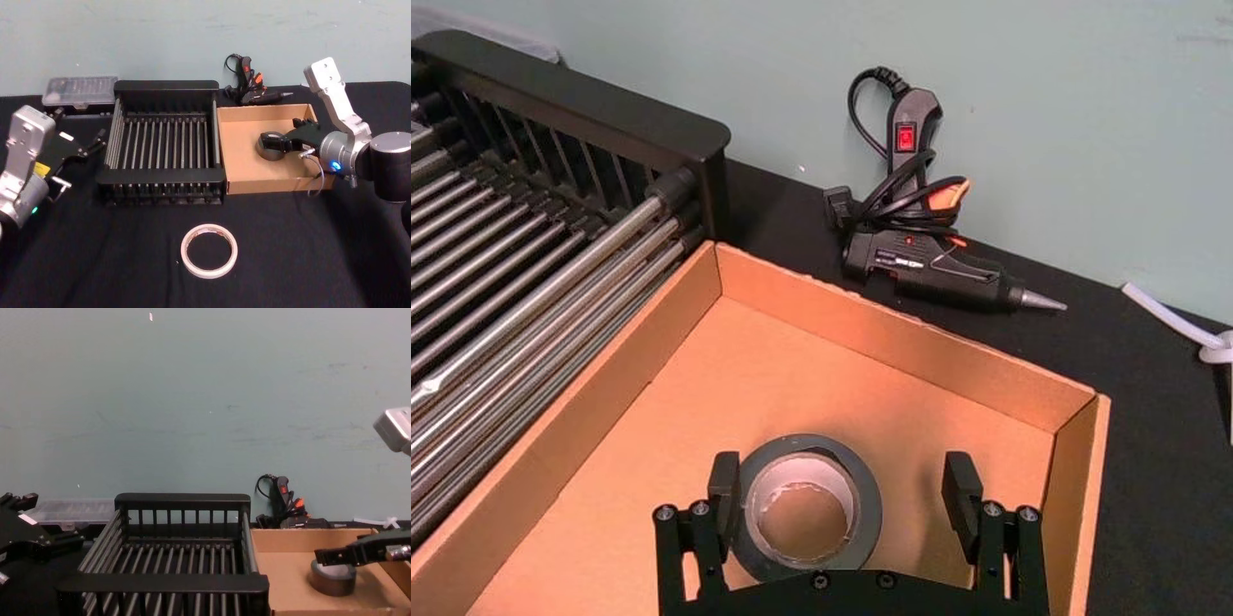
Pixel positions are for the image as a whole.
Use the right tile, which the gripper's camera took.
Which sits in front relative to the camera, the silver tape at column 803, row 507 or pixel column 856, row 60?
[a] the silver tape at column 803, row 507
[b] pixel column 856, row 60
[a] the silver tape at column 803, row 507
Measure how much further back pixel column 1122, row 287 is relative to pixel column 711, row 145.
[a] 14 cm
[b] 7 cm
[b] 7 cm
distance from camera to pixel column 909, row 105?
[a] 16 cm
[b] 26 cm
[b] 26 cm
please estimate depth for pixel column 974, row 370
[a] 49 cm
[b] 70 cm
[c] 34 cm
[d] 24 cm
[d] 24 cm
